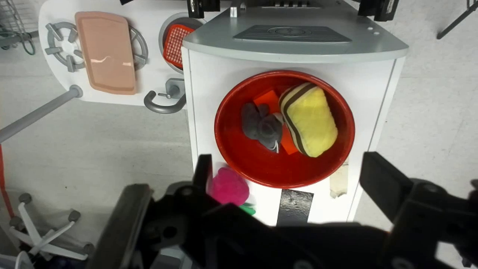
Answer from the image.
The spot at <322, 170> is 4 centimeters above the countertop.
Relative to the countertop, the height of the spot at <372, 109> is 0 centimeters.
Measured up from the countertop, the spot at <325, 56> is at 5 centimeters.
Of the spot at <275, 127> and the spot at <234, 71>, the spot at <275, 127> is higher.
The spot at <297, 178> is 4 centimeters above the countertop.
